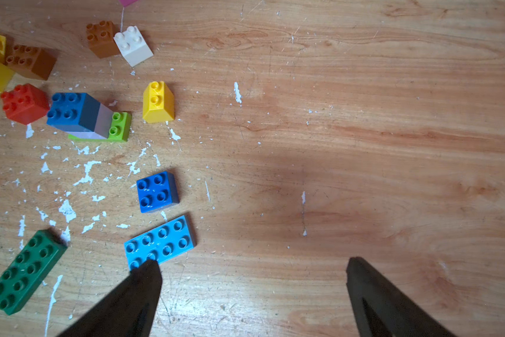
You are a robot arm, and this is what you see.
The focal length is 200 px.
Operator: I need to center on the brown brick seen at (31, 61). Shift left or right? It may not be in the frame, in which case answer unknown.
Robot: left
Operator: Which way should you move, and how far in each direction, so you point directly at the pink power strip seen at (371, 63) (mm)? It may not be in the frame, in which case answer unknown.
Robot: unknown
Operator: At which pixel can you see a white brick, and how far away, in mm? It may not be in the frame, in which case answer unknown.
Robot: (133, 46), 242 mm
